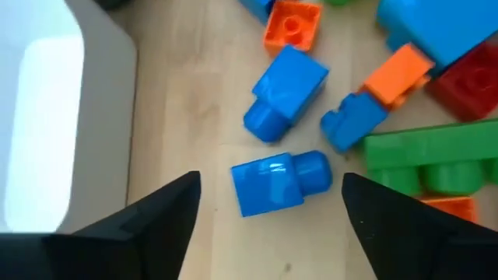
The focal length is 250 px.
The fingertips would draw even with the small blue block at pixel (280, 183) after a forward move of 4 centimetres.
